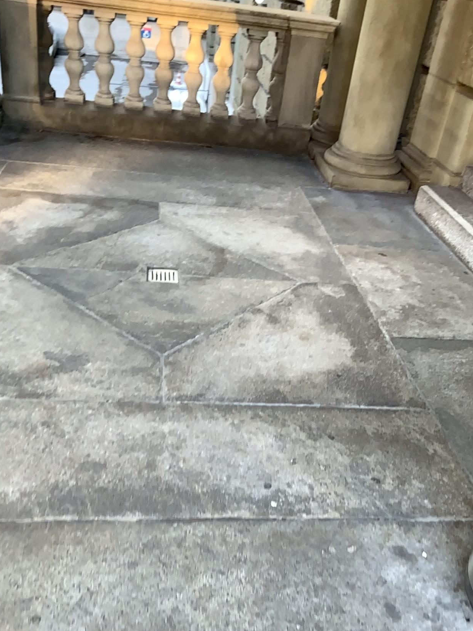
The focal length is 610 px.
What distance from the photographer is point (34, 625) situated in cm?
137

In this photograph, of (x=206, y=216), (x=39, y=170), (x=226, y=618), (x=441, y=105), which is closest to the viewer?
(x=226, y=618)

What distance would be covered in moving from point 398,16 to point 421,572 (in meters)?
3.56

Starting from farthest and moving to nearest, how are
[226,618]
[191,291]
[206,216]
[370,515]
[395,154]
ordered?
[395,154] > [206,216] > [191,291] > [370,515] > [226,618]

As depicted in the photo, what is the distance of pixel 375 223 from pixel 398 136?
105cm

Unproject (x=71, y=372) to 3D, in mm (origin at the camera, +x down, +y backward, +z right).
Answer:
(202, -2186, -589)

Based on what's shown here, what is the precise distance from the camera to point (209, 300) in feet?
9.11

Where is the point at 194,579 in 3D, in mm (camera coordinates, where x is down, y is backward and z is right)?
(659, -1522, -104)

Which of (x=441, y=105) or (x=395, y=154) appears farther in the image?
(x=395, y=154)

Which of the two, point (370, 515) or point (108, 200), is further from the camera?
point (108, 200)

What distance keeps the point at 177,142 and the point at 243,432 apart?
11.3ft

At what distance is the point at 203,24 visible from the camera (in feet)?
15.1

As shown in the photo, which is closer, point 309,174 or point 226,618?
point 226,618

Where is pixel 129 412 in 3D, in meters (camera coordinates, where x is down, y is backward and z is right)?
(0.32, -2.05, -0.36)

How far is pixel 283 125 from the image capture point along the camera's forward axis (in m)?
4.92

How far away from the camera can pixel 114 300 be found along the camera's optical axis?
267 cm

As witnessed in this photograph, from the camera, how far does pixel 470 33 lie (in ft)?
12.7

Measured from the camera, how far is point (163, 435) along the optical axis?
77.6 inches

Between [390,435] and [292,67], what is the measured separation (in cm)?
352

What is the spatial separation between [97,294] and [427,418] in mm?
1468

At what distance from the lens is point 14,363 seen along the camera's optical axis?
2.19m

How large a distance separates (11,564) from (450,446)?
4.64 ft

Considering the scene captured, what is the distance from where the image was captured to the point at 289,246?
343cm
